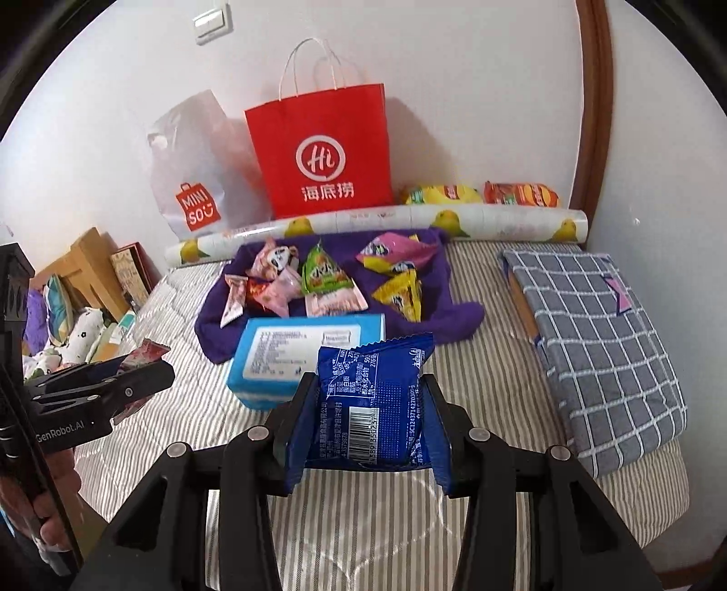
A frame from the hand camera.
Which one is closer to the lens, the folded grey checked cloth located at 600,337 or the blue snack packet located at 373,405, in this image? blue snack packet
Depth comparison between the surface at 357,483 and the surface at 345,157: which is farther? surface at 345,157
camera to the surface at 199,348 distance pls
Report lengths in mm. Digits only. 355
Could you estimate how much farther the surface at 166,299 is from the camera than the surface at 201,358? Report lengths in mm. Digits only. 106
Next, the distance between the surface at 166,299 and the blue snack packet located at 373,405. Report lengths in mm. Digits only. 532
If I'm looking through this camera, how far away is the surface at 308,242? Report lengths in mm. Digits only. 460
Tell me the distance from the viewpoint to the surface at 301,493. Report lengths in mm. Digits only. 217
